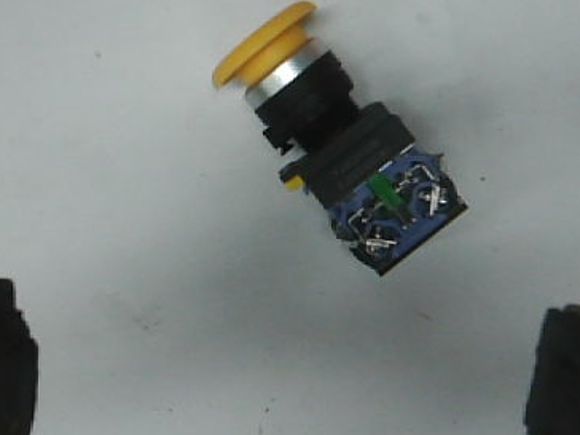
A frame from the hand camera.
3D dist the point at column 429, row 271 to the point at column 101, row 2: 133 millimetres
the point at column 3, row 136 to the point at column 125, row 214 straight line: 45 millimetres
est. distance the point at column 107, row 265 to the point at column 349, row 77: 96 millimetres
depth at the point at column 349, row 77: 244 millimetres
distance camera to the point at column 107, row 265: 247 millimetres
